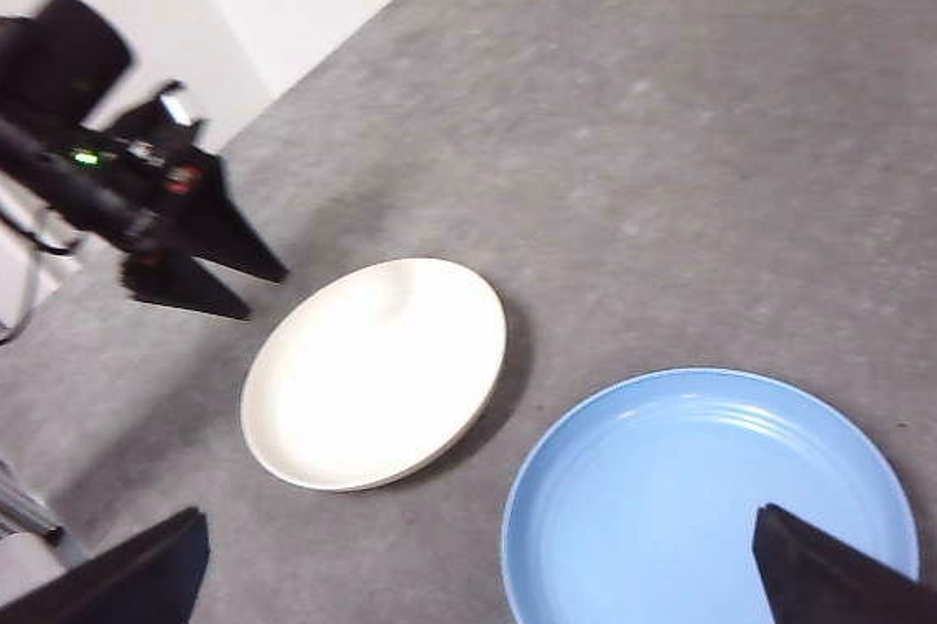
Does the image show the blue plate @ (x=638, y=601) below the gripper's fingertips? yes
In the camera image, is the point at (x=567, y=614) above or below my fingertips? below
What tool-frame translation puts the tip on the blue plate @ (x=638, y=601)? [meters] 0.08 m to the right; 0.18 m down; 0.20 m forward
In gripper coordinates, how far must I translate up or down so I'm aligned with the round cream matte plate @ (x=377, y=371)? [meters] 0.14 m down
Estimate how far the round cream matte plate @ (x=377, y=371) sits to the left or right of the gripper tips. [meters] 0.08 m to the left
